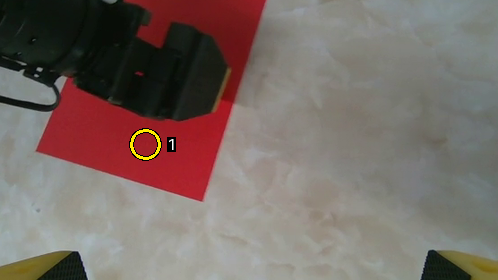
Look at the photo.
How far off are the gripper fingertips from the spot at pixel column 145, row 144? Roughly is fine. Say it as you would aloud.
Twenty-three centimetres.
